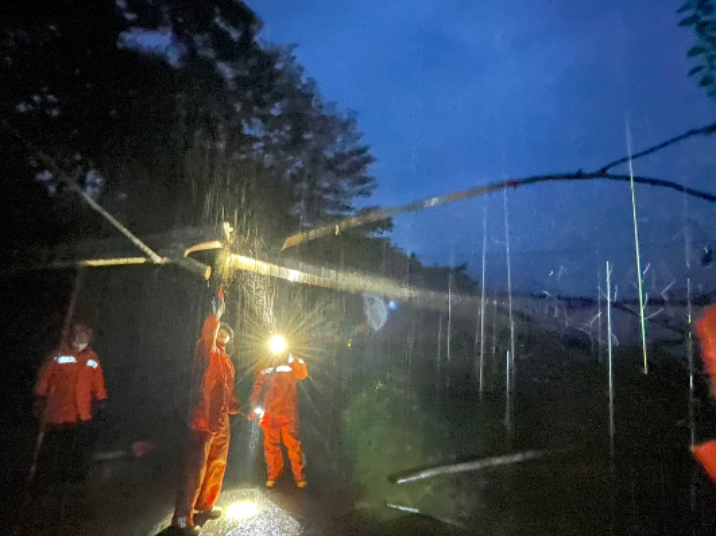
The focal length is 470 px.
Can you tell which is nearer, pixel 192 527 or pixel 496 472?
pixel 192 527

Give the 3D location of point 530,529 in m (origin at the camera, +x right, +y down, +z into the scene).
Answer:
(1.75, 2.68, 4.79)

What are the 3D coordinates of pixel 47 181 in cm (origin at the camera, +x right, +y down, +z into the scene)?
(-505, -141, 745)

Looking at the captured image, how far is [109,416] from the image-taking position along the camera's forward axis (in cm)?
1002

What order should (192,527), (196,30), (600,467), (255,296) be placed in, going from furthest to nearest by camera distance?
(255,296)
(196,30)
(600,467)
(192,527)

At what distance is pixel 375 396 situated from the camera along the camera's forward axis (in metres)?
11.4

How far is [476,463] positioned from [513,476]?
871mm

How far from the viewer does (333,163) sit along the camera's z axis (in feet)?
39.2

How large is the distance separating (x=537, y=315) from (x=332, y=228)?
4890 millimetres

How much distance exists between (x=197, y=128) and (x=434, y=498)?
7211 millimetres

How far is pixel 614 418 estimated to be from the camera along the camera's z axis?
8106 millimetres

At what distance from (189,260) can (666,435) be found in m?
7.36

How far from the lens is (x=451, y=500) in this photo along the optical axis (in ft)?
18.7

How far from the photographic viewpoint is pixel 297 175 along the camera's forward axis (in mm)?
11317

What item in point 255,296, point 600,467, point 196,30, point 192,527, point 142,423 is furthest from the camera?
point 255,296

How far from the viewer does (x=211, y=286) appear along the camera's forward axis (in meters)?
5.98

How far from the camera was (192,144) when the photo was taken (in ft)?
28.3

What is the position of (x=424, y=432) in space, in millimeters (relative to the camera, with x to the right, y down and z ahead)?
(1287, 3257, 9199)

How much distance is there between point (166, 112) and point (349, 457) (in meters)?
6.65

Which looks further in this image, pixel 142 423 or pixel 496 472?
pixel 142 423

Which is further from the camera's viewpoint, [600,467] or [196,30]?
[196,30]

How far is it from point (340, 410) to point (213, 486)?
6.38 metres

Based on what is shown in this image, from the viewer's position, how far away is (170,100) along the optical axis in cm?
790
